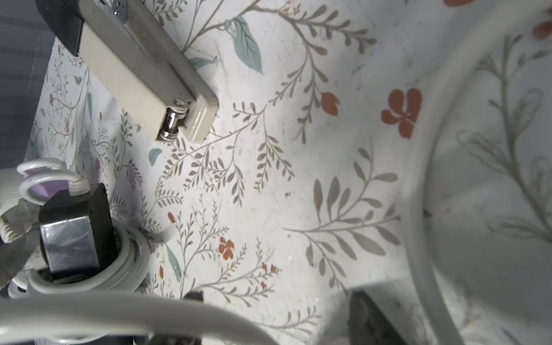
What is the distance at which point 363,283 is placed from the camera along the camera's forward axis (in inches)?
4.83

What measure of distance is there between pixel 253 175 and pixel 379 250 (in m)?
0.073

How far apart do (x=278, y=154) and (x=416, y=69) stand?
72 mm

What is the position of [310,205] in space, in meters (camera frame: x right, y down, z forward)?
(0.016, 0.014, 0.135)

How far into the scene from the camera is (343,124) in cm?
11.8

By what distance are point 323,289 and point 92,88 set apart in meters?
0.298

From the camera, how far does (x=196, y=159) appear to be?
0.624 feet

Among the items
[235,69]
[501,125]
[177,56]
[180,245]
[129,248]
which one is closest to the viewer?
[501,125]

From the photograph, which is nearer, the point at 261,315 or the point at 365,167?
the point at 365,167

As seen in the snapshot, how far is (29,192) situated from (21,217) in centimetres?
2.6

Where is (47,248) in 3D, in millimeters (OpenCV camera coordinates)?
(-157, 48, 204)

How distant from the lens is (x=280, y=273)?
0.154m

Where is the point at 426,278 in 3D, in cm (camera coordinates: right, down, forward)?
(5.3, 3.5, 10.4)

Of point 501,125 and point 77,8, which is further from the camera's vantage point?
point 77,8

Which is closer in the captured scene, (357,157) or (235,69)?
(357,157)

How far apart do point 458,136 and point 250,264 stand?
12.2 cm

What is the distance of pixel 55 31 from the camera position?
0.584 ft

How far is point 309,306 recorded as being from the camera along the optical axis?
14.3cm

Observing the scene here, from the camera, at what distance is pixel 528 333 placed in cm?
8.9

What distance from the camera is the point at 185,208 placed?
206mm

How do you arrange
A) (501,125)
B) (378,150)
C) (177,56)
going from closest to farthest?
(501,125), (378,150), (177,56)

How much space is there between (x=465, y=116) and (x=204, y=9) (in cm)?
14.9

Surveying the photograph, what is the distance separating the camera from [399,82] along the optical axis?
101mm
